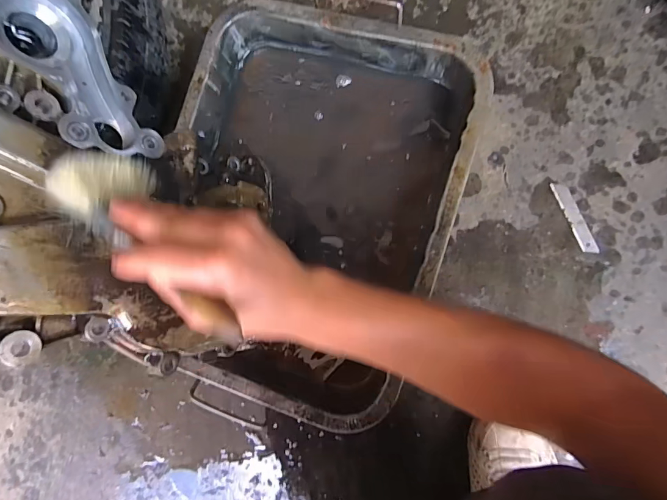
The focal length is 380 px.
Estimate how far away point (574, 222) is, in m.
0.51
